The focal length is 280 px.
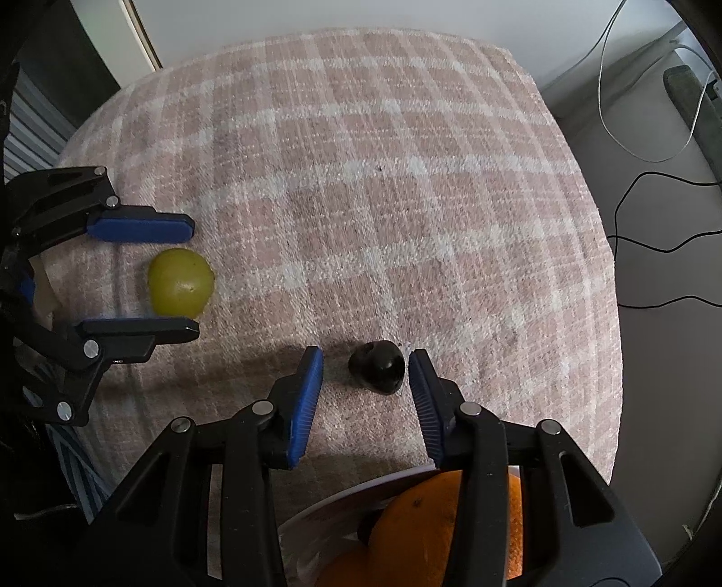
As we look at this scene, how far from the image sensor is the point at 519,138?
0.537 feet

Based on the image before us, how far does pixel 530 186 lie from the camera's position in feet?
0.520

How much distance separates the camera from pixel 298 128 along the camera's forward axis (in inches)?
5.42

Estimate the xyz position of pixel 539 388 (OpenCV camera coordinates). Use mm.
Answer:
(114, 66, 143)

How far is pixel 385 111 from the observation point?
14.8 centimetres

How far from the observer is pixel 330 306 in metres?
0.131

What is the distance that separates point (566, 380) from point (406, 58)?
264 millimetres

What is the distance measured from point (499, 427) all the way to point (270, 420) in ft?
0.218

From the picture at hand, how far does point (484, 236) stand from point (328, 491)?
166mm

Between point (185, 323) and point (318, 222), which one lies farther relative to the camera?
point (318, 222)

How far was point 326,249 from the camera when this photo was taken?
0.133 metres

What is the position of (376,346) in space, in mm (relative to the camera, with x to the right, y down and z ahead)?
(6, 26, 118)

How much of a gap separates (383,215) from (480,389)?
0.356ft

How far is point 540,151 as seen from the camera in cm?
16.6

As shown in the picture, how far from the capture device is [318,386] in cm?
10.7

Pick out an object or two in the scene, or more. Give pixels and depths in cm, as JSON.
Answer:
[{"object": "small dark fruit", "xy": [377, 367], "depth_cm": 11.3}, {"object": "orange", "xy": [419, 519], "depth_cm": 6.9}, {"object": "plate", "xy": [325, 505], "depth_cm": 8.6}, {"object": "checked cloth", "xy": [384, 180], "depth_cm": 14.1}]

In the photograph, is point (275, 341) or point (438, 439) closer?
point (438, 439)

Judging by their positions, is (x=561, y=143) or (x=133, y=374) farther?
(x=561, y=143)
